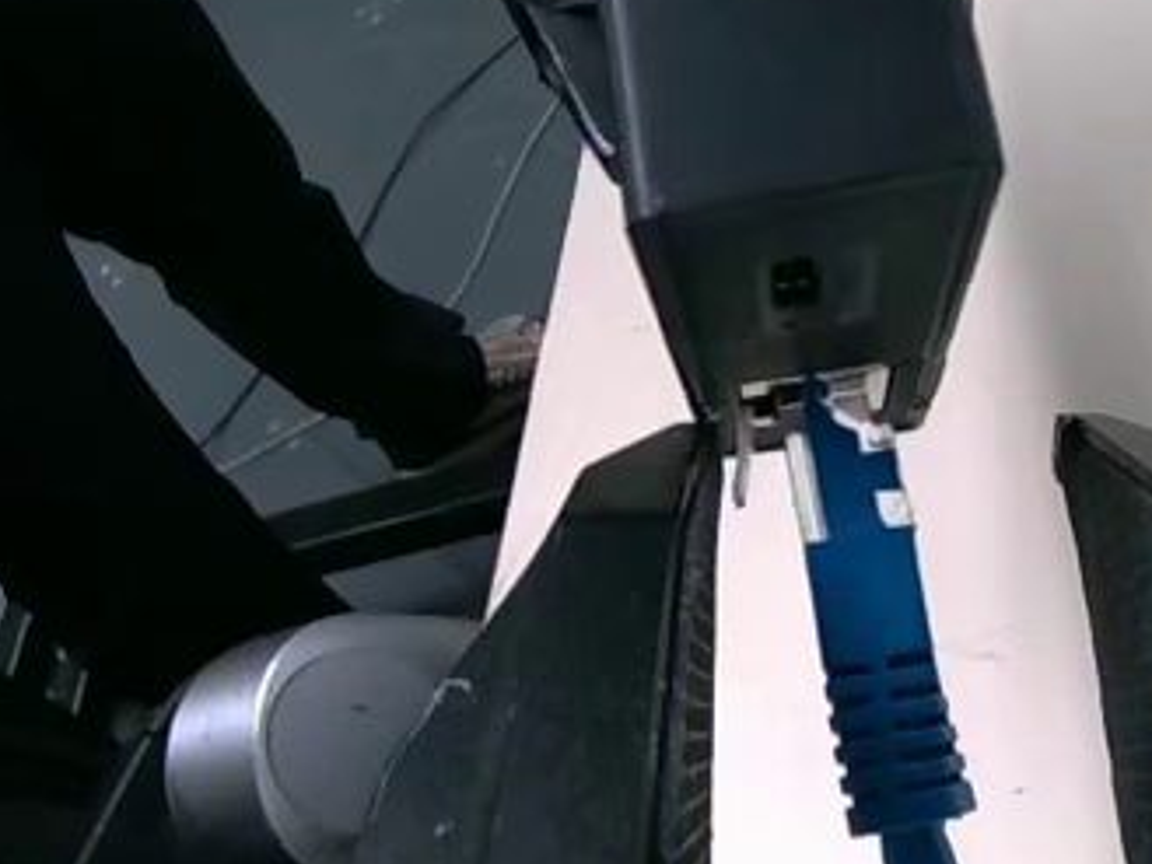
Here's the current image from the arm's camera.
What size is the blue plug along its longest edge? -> 31 mm.
